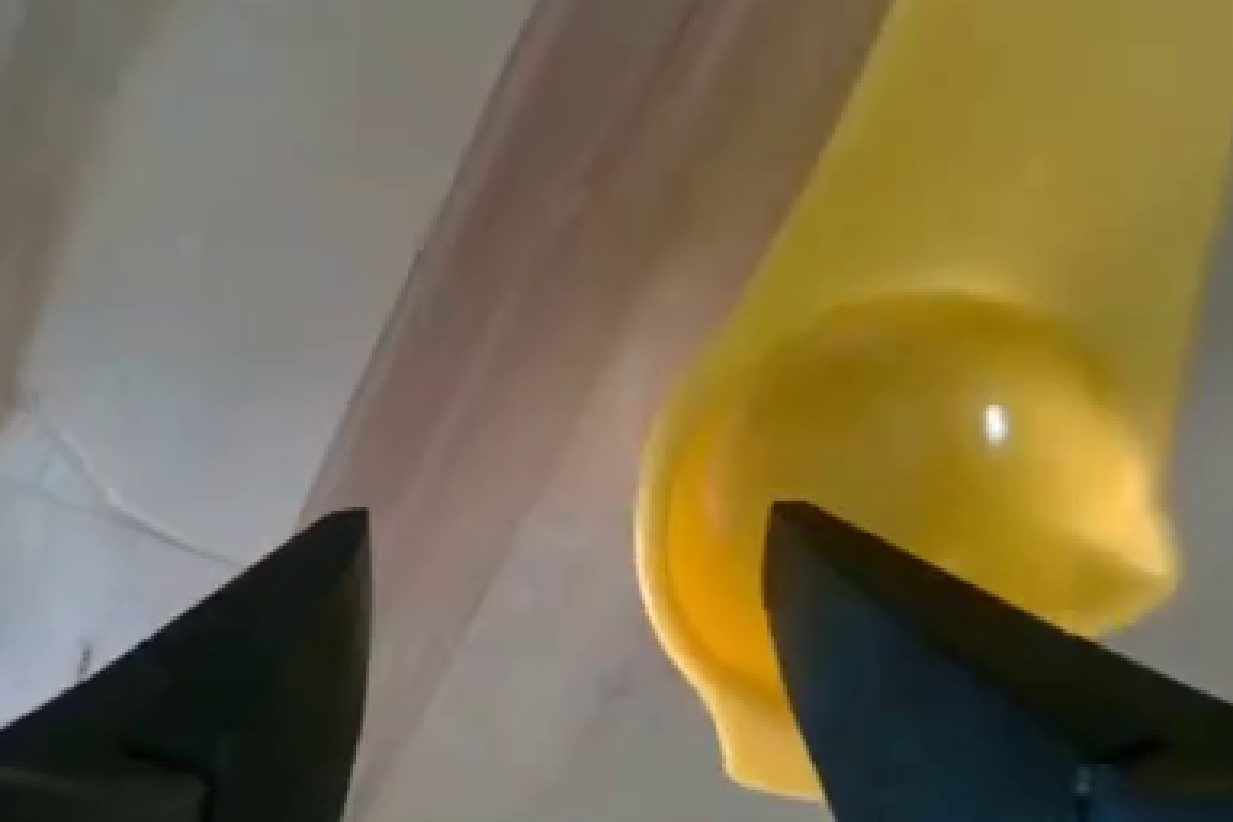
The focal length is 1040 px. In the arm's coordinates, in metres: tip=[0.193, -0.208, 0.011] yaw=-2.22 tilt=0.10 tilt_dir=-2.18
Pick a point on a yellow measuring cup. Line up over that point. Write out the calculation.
Yellow measuring cup: pixel (942, 399)
Going straight down, the gripper lands at: (526, 454)
Gap right in the image ≈ 0.043 m
Gap up in the image ≈ 0.014 m
Image right, in the arm's axes = (cos(yaw), sin(yaw)) = (cos(-2.22), sin(-2.22)) = (-0.605, -0.797)
Image up, in the arm's axes = (-sin(yaw), cos(yaw)) = (0.797, -0.605)
Move = gap right · image right + gap up · image up = 0.043 · (-0.605, -0.797) + 0.014 · (0.797, -0.605) = (-0.015, -0.043) m
Target = tip + move = (0.193, -0.208) + (-0.015, -0.043) = (0.178, -0.251) m
Length of the move = √((-0.015)² + (-0.043)²) = 0.046 m
Lined up to begin with (within 0.02 m)? 0.046 ≥ 0.02, so no
